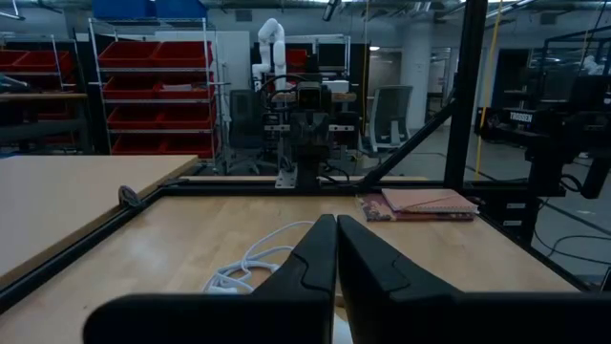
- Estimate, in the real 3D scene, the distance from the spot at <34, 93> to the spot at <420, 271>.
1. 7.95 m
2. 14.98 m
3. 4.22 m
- 3
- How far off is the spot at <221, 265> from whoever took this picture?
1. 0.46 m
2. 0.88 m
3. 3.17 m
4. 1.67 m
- 1
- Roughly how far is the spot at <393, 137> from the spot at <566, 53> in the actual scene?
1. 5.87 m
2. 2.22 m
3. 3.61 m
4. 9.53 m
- 3
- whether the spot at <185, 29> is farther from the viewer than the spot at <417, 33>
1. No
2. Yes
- 1
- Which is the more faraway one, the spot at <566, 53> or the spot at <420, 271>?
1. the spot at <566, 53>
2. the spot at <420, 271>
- 1
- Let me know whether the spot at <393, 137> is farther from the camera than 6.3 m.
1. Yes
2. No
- 2
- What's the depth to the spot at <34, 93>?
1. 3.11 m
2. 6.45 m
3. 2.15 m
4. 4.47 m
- 1
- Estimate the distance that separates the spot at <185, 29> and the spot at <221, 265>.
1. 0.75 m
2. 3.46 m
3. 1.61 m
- 2
